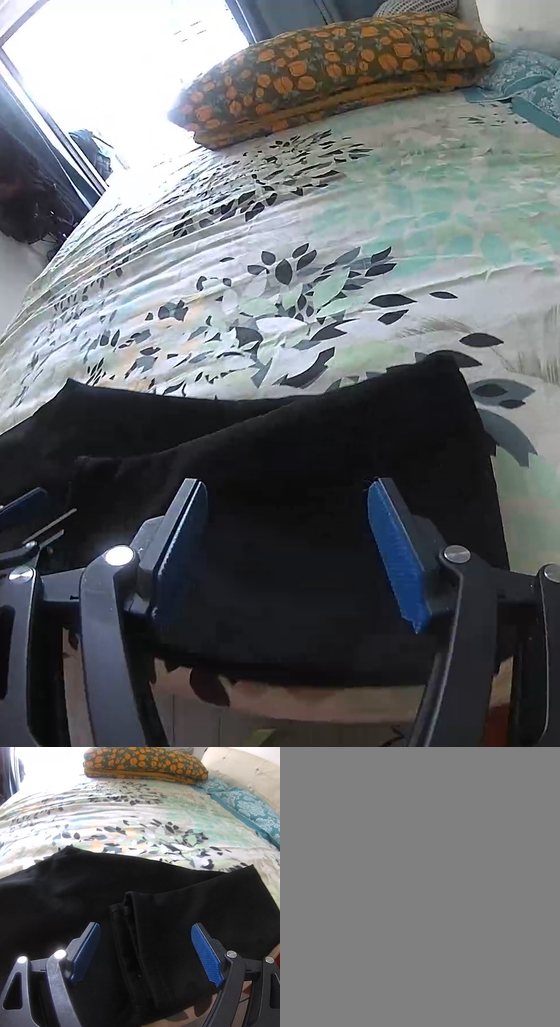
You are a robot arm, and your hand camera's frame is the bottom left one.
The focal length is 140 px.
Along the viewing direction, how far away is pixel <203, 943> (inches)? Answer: 3.5
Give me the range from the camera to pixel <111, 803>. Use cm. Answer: 44.3
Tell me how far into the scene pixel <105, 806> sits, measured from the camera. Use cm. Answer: 41.6
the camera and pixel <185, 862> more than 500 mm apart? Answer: no
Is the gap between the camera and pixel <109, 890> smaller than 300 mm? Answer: yes
